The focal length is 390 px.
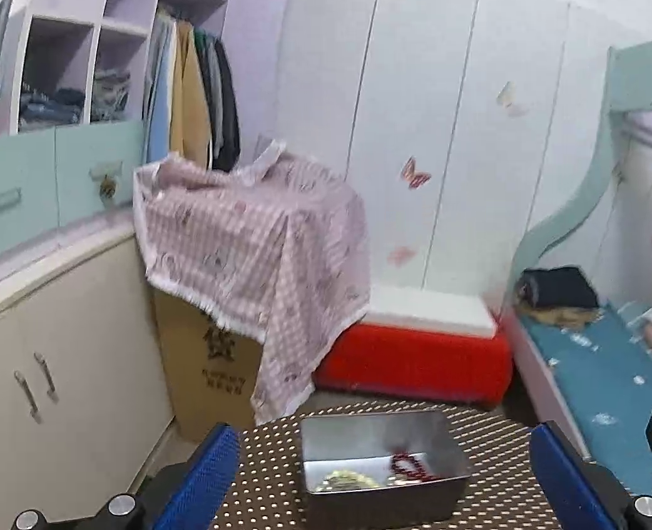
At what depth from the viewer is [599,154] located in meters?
1.339

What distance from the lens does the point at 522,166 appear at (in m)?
1.465

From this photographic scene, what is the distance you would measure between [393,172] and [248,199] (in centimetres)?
77.0

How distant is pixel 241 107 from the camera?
1.515 meters

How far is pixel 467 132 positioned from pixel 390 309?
0.804 m

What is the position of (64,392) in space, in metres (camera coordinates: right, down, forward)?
(-0.623, 0.259, 0.717)

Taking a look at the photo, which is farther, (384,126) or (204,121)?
(384,126)

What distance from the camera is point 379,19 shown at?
1.387 metres

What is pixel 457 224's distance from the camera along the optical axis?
1604 millimetres

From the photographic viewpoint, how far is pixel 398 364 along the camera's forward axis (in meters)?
1.439

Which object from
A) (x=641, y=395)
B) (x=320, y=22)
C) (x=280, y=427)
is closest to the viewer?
(x=280, y=427)

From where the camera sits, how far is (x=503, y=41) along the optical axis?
4.317 feet

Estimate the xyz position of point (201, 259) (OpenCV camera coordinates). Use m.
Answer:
(-0.327, -0.022, 0.986)

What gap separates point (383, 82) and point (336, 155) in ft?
1.206

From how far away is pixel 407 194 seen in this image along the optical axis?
1.603 metres

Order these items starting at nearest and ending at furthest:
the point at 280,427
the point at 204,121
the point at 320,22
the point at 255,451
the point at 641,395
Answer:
the point at 255,451 < the point at 280,427 < the point at 641,395 < the point at 204,121 < the point at 320,22

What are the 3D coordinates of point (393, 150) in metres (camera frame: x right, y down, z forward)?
(0.266, -0.483, 1.556)

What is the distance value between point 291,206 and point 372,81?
2.730 feet

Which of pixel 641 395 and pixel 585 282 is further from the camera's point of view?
pixel 585 282

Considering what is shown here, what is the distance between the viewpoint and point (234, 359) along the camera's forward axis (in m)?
1.097

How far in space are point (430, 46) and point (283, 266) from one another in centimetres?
114.9

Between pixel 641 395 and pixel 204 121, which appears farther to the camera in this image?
pixel 204 121

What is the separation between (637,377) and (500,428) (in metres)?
1.052
